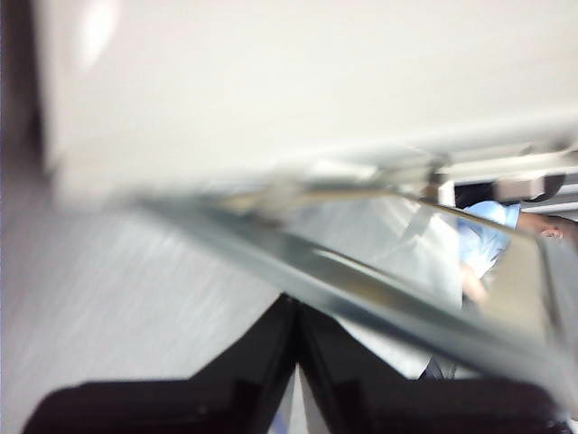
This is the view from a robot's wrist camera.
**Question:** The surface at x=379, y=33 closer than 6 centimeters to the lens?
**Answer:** nope

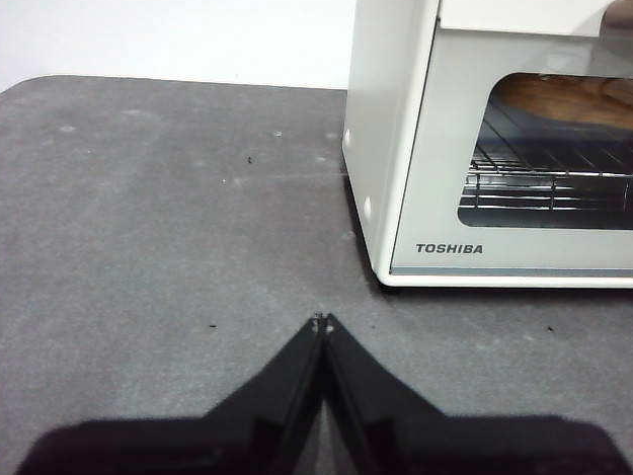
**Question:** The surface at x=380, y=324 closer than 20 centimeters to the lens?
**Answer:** nope

